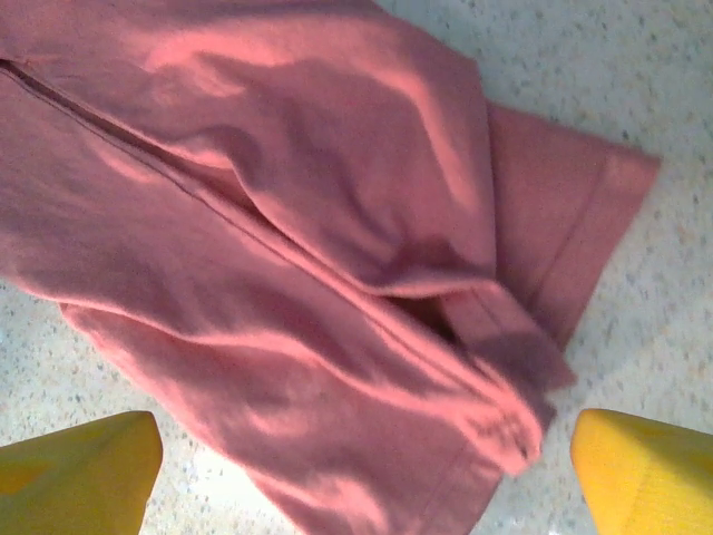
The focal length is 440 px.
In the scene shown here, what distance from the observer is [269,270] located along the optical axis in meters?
0.213

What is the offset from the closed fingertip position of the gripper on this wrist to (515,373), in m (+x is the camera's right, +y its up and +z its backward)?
(0.061, -0.006, -0.080)

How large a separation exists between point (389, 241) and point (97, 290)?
0.160m

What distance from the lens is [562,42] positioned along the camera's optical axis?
19.1 cm

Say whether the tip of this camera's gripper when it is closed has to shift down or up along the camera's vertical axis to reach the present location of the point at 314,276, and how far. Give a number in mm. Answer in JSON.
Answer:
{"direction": "up", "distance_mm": 32}

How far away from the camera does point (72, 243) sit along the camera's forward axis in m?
0.250

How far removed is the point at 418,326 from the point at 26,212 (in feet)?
0.794

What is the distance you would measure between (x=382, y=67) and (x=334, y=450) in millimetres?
176

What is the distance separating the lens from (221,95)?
0.731 feet

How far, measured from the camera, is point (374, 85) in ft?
0.640

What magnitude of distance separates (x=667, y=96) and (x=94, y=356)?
32.5 cm

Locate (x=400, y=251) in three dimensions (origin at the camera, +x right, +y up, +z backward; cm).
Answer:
(1.9, 0.9, -19.6)

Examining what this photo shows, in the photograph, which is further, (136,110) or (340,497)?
(136,110)

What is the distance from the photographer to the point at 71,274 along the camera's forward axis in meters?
0.247

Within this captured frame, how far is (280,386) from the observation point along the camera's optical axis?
0.684 feet

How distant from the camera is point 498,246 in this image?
7.64 inches

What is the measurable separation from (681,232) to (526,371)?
88 millimetres

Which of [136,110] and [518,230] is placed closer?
[518,230]

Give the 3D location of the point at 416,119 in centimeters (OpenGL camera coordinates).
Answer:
(2.6, 6.7, -19.2)

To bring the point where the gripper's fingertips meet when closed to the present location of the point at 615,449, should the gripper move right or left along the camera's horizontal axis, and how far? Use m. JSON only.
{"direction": "right", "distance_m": 0.046}

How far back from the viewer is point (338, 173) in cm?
20.2

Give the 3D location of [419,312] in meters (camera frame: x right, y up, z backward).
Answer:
(0.027, -0.018, -0.192)

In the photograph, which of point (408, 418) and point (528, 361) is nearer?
point (528, 361)

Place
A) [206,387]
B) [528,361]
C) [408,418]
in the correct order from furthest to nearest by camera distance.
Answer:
[206,387] > [408,418] > [528,361]

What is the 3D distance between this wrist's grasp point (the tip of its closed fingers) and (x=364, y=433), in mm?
113

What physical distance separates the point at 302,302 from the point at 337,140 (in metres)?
0.077

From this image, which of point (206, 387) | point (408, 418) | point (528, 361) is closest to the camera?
point (528, 361)
